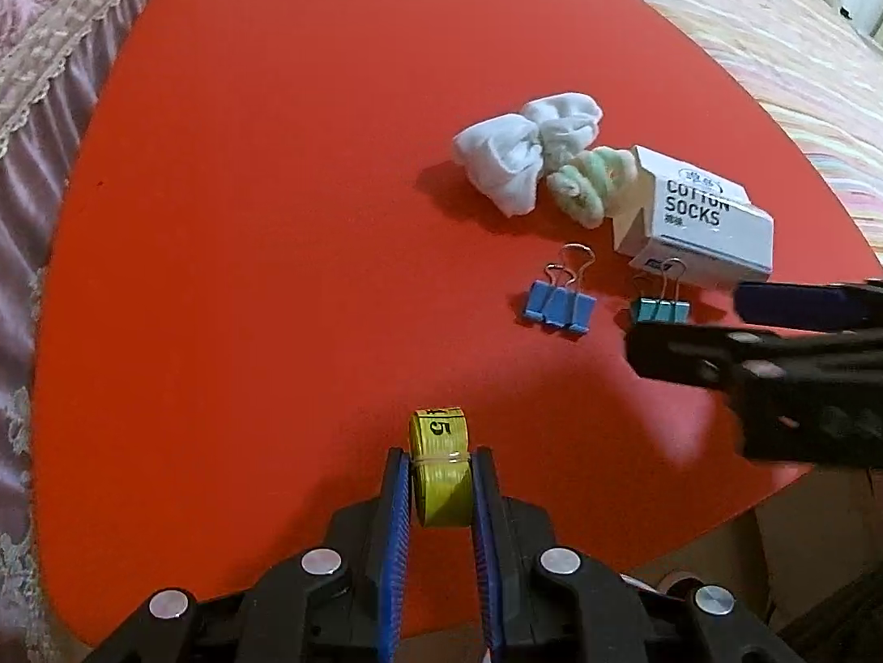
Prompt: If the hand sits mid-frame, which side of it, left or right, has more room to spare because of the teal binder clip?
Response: left

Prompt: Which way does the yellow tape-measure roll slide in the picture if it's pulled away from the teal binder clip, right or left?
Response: left

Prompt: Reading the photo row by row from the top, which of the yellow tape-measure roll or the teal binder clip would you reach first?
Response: the teal binder clip

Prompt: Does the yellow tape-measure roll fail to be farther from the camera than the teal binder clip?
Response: yes

